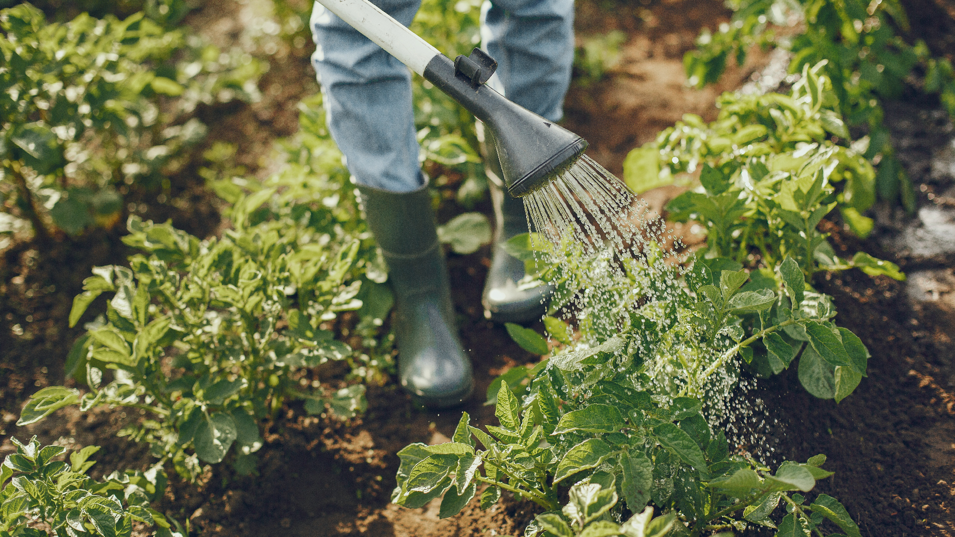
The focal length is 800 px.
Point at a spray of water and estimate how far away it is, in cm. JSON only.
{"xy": [627, 282], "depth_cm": 96.3}
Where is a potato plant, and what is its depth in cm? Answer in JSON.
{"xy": [648, 400], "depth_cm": 83.6}
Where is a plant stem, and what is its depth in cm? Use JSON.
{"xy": [736, 350], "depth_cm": 88.4}
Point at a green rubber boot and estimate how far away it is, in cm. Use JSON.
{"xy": [419, 296], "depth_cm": 118.6}
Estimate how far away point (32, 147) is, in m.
1.226
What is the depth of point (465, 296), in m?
1.337
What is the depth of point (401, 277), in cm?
117.5
